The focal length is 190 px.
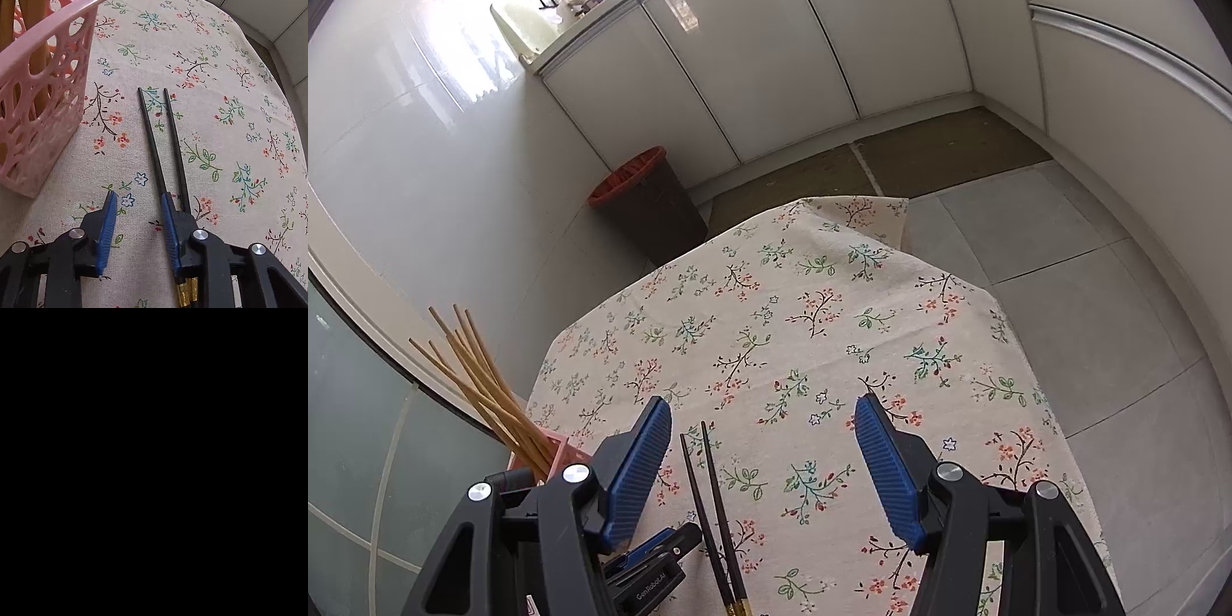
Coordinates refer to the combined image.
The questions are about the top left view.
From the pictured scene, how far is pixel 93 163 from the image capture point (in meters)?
0.129

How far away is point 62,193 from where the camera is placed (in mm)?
114

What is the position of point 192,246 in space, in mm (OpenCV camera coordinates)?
(17, 39, 76)

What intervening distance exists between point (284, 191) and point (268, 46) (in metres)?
1.168

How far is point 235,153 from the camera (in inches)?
6.92

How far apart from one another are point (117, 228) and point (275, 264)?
0.313 ft

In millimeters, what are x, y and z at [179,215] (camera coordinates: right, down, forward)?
(13, 31, 95)

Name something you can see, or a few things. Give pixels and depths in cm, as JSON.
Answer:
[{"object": "floral-clothed bench", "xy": [235, 70], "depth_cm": 23.1}, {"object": "pink perforated plastic basket", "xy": [15, 121], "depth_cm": 4.9}]

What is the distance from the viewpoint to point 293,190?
0.645 feet

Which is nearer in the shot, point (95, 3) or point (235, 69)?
point (95, 3)

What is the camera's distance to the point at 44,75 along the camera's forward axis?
0.052 meters

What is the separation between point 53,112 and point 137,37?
158mm

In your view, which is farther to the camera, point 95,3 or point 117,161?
point 117,161

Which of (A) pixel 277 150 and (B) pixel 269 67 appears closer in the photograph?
(A) pixel 277 150

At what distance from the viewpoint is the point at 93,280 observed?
10.1 cm

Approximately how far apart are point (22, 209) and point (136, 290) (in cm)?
9.2

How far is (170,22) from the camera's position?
0.214 m

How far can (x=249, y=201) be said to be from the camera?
0.164 metres
